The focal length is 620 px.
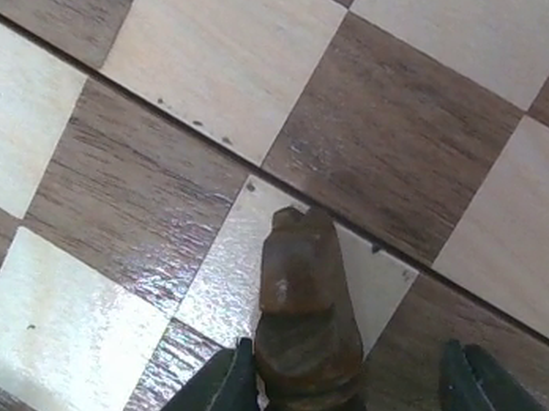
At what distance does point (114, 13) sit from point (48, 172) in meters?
0.029

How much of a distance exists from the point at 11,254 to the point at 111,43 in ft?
0.133

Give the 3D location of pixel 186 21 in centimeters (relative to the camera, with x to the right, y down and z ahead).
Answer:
(-1.4, -2.9, 9.6)

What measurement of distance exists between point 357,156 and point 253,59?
0.072ft

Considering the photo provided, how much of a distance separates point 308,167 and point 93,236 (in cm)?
3.8

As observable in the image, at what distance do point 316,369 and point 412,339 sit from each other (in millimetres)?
20

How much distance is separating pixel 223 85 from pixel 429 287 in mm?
45

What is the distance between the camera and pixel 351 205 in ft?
0.314

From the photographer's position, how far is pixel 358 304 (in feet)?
0.323

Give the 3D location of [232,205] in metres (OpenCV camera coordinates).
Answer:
(-0.006, 0.000, 0.100)

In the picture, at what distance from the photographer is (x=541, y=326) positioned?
93mm

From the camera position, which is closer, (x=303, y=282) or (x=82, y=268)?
(x=303, y=282)

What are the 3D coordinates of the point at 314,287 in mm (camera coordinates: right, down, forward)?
(6, 11, 87)

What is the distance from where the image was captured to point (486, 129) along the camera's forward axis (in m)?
0.089

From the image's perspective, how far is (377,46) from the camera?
90 millimetres

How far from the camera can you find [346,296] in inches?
3.68

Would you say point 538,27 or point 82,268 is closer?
point 538,27

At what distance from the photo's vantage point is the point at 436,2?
88 mm

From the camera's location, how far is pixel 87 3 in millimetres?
99

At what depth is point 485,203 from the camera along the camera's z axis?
0.299 feet
